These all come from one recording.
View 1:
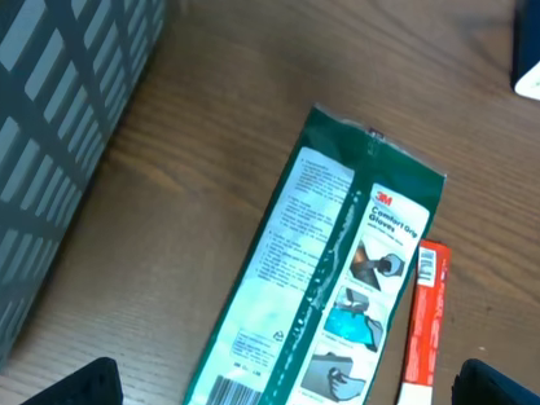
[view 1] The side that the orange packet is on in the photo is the right.
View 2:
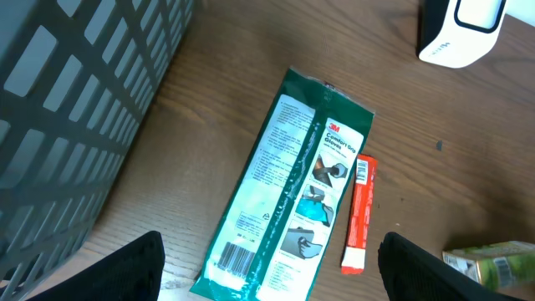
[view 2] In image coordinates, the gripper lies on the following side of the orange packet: left.
